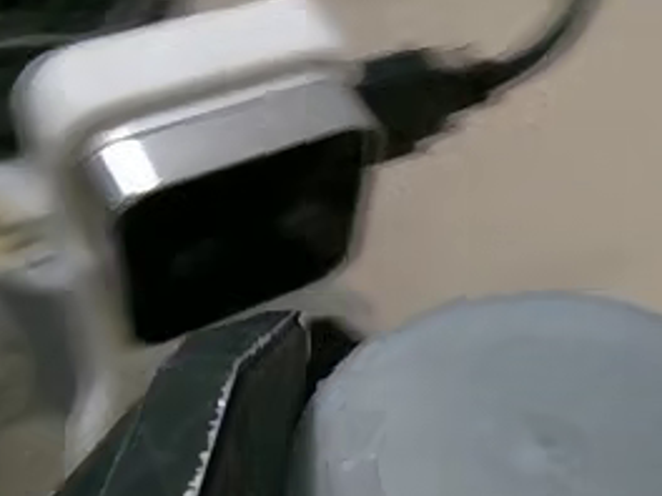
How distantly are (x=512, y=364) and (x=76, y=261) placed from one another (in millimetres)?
88

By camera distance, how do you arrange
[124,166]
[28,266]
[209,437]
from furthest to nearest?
[28,266], [124,166], [209,437]

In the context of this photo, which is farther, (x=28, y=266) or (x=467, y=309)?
(x=28, y=266)

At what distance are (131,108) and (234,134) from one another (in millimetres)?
15

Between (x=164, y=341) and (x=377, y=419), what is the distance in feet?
0.261

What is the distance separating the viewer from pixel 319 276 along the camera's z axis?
0.536 ft

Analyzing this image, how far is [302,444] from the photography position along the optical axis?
0.280ft

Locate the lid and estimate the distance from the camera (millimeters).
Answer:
(542,479), 77 millimeters

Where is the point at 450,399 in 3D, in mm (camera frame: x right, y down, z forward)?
(10, 13, 85)

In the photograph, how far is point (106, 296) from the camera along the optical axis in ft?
0.501

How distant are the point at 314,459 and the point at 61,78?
0.083 meters

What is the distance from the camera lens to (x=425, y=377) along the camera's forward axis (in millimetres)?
88

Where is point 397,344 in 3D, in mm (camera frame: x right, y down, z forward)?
(6, 9, 92)

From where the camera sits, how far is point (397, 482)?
78 mm

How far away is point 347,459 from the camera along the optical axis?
0.081 m

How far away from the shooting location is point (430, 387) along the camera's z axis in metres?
0.087

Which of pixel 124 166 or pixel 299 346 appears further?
pixel 124 166

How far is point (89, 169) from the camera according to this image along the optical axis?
141 mm
